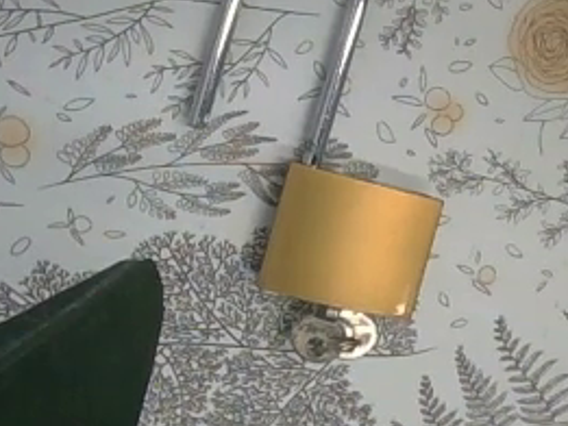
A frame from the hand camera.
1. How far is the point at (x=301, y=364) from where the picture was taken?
0.319 meters.
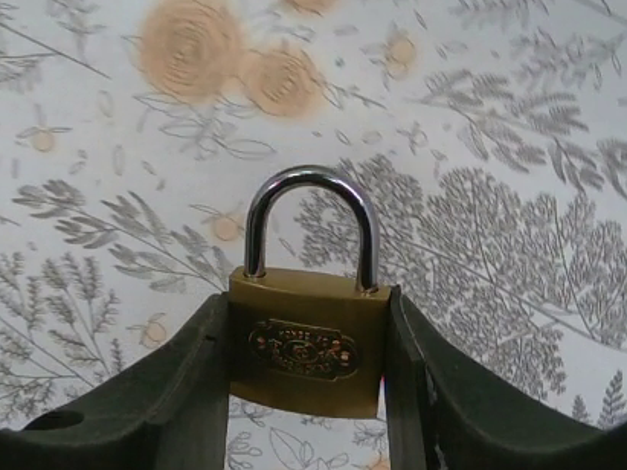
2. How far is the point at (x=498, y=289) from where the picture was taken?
0.263 meters.
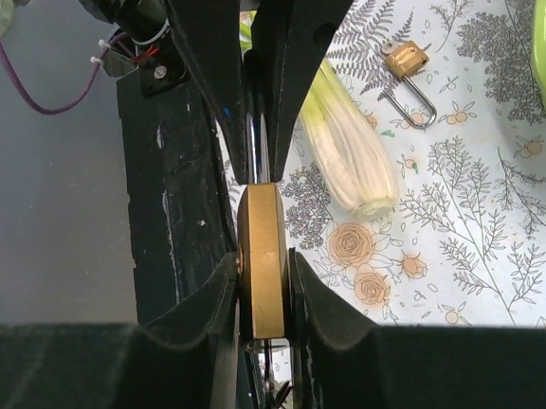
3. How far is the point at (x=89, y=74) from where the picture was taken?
0.544 meters.
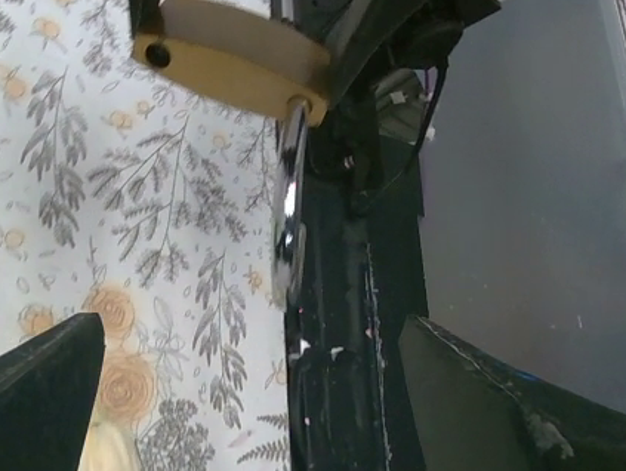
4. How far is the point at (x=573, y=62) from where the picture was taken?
0.715 meters.
